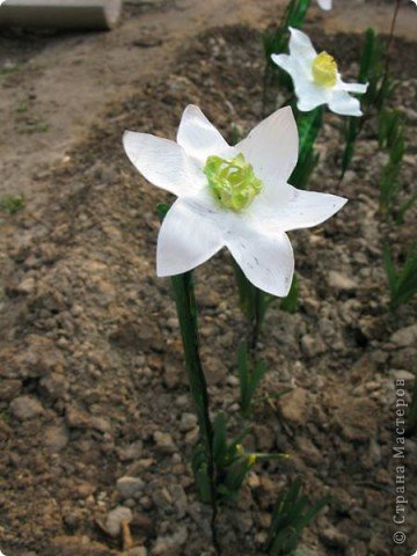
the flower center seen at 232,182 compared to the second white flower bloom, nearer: flower center
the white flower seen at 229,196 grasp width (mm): 106
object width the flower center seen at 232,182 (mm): 30
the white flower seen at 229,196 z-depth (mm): 512
